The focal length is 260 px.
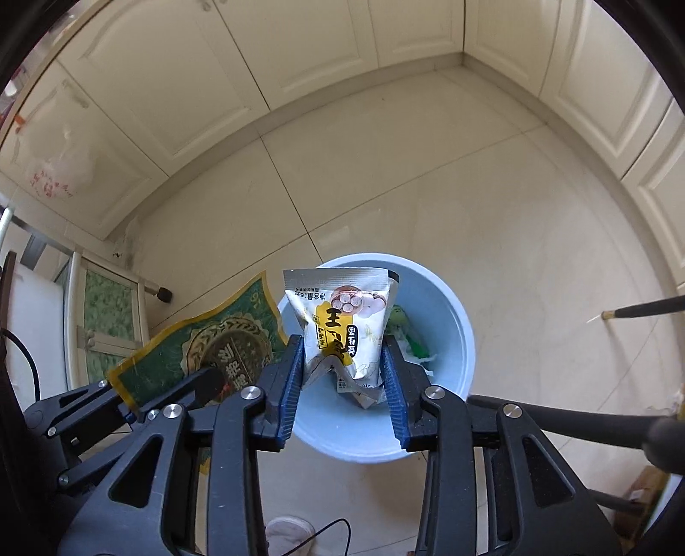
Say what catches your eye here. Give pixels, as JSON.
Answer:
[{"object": "bin", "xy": [464, 338]}, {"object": "thin table leg", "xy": [642, 311]}]

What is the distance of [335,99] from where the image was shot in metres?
0.816

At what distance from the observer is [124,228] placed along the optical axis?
0.800 metres

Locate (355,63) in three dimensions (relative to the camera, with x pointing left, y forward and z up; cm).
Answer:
(-5.2, 69.4, 73.4)

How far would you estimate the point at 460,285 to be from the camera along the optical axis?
543 mm

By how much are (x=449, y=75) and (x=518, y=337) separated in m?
1.005

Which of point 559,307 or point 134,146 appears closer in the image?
point 559,307

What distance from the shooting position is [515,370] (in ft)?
1.500

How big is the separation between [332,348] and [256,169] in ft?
2.670

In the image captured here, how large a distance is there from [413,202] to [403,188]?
4.7 centimetres

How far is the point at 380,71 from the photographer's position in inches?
29.83

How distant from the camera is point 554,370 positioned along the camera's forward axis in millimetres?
429

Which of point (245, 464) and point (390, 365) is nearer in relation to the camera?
point (245, 464)

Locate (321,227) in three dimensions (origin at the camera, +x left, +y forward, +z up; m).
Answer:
(0.046, 0.660, 0.123)

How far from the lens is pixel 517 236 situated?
54.2 cm

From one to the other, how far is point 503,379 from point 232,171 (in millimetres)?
983

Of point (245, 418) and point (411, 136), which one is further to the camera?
point (411, 136)

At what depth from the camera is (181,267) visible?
72.6 cm
